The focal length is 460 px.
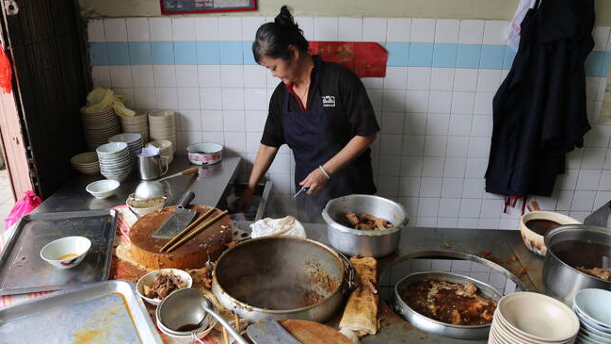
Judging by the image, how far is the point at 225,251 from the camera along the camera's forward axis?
6.05 ft

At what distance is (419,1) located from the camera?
323 centimetres

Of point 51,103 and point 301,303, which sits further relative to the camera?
point 51,103

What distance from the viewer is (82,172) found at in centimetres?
318

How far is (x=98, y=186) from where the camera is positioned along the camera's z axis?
2.90 meters

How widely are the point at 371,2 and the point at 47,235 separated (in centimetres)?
251

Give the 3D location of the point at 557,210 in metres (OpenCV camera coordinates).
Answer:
(2.06, 0.31, 3.77)

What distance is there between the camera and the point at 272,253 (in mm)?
1923

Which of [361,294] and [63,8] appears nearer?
[361,294]

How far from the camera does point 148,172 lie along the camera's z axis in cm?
307

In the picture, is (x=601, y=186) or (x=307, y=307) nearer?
(x=307, y=307)

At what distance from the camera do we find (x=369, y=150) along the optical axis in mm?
3173

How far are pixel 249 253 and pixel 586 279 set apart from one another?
3.98 ft

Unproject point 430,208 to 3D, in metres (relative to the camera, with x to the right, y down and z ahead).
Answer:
(1.04, 0.31, 3.83)

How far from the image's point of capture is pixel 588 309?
1.45 metres

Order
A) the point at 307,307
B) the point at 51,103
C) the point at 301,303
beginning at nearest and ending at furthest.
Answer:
the point at 307,307 < the point at 301,303 < the point at 51,103

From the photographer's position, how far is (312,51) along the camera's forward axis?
3.34m

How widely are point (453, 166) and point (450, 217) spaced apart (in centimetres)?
47

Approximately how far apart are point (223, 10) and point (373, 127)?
4.69 feet

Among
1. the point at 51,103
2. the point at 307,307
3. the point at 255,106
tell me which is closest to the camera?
the point at 307,307

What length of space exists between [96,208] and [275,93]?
4.28 ft

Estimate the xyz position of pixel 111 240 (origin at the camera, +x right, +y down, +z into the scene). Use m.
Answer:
(-0.90, 0.32, 2.10)

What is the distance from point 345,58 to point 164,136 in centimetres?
150
